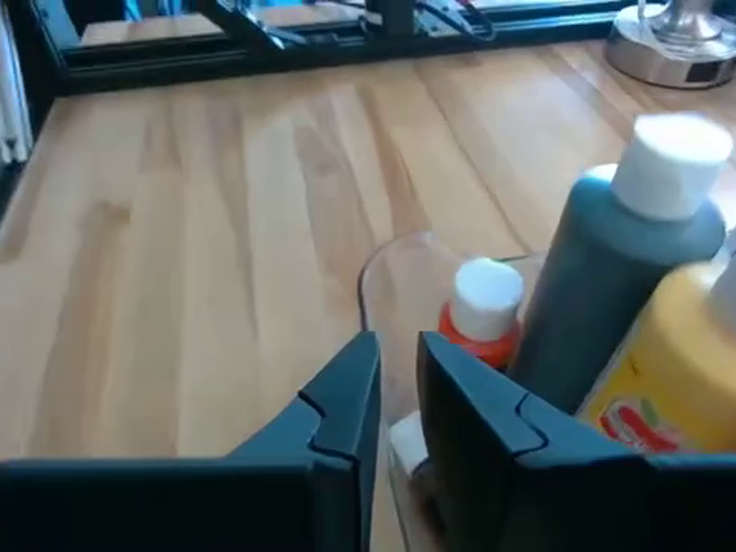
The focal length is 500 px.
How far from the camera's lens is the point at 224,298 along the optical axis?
1.050 ft

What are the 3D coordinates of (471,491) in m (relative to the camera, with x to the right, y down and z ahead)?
(0.016, 0.032, 0.075)

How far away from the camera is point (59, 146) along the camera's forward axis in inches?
17.26

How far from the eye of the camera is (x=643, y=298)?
0.534 ft

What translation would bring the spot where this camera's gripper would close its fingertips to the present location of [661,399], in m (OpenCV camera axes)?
(0.074, 0.018, 0.032)

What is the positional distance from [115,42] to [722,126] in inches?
24.24

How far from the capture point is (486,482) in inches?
2.71

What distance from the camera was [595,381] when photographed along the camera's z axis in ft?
0.607

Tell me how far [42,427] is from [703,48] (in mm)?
621

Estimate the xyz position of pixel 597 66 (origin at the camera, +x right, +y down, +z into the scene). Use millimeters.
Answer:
(245, -223, 529)

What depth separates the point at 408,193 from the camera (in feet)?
1.281

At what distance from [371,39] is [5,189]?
14.82 inches

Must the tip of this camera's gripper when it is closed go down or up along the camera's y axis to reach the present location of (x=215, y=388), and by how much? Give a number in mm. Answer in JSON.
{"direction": "down", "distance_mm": 45}

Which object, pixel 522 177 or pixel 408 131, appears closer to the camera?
pixel 522 177

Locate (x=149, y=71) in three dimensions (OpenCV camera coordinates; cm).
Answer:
(-22.3, -20.9, 50.2)

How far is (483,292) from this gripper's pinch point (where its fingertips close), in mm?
88

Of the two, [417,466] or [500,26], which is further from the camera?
[500,26]

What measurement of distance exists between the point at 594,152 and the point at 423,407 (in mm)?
394

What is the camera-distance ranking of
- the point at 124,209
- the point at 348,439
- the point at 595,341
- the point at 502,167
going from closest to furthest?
the point at 348,439, the point at 595,341, the point at 124,209, the point at 502,167

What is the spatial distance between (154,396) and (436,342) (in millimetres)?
225

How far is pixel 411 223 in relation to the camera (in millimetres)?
368

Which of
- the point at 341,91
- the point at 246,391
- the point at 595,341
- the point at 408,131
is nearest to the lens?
the point at 595,341

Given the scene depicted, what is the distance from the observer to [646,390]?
14.7 centimetres

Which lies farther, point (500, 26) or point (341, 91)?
point (500, 26)

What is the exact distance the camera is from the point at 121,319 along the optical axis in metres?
0.309

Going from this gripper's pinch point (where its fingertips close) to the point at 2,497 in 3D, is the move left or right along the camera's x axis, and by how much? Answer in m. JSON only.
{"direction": "left", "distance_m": 0.035}

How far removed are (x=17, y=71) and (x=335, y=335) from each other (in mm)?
388
